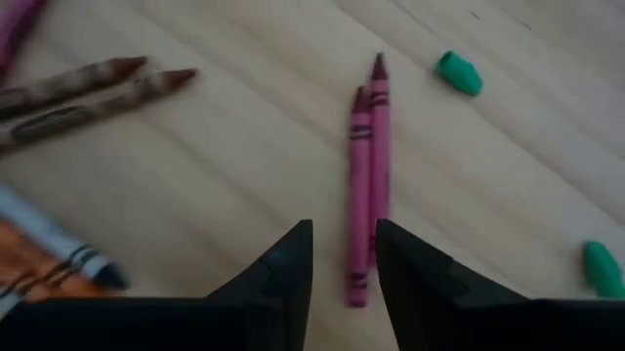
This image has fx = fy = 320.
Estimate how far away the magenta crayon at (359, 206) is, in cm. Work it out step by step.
Physical span: about 9.4 cm
Edge pixels: (358, 306), (361, 87)
Span in the image = sqrt((361 - 358)^2 + (306 - 87)^2) = 219 px
Depth = focal length * physical span / span in the image = 320 * 9.4 / 219 = 13.7 cm
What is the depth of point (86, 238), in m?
0.12
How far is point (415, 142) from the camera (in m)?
0.14
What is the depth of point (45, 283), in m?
0.12
